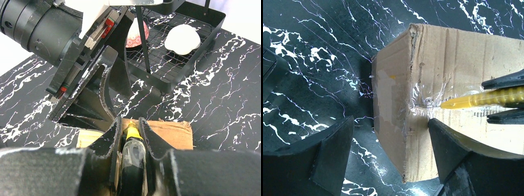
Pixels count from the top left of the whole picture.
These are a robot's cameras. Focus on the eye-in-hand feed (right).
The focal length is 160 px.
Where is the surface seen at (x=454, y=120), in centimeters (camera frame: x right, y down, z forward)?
(5.9, 2.1, 15.5)

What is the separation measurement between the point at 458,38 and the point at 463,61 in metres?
0.022

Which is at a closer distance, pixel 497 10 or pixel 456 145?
pixel 456 145

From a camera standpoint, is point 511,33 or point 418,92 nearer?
point 418,92

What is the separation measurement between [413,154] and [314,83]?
0.707ft

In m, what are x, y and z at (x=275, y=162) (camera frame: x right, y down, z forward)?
(-0.042, 0.022, 0.056)

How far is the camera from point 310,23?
0.264 meters

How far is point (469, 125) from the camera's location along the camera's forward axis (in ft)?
0.522

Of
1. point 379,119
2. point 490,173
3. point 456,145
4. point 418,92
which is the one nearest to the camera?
point 490,173

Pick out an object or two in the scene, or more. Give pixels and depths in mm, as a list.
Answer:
- tape (430, 96): 144 mm
- yellow cutter (479, 99): 100 mm

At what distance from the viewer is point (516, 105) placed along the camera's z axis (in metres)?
0.088

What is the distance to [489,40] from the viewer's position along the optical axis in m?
0.160

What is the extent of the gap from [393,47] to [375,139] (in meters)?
0.201

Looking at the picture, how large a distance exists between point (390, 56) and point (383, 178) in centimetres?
25.7

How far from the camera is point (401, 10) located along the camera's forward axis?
1.026 feet

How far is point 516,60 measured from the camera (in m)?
0.174

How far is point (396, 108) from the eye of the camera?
16.5 cm

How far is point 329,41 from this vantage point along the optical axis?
0.276 meters
